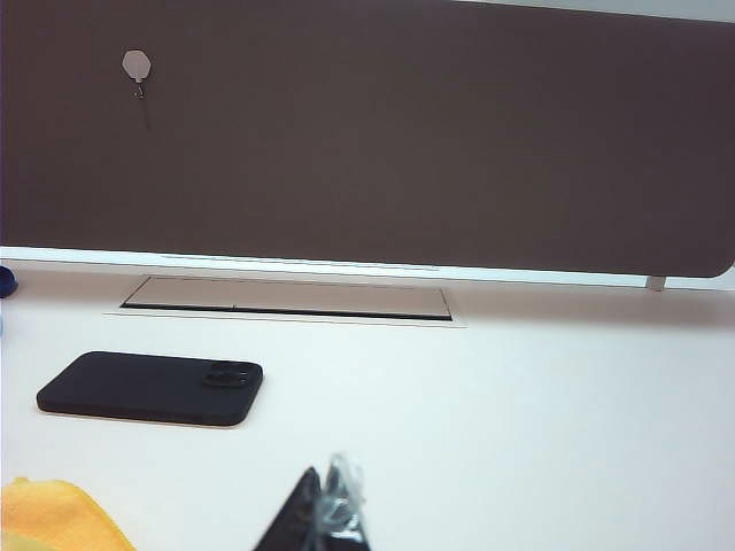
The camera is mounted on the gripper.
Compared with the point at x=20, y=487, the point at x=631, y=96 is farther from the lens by 34.0 centimetres.
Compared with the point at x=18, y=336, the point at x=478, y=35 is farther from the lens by 10.2 centimetres.
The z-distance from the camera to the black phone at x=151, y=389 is 42.5 centimetres.
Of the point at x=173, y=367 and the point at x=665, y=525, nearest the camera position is the point at x=665, y=525.
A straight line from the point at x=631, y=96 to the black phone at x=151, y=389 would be 62.2 centimetres long.
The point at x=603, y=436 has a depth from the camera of 41.8 centimetres.
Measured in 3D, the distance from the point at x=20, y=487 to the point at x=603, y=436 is 40.4 centimetres.
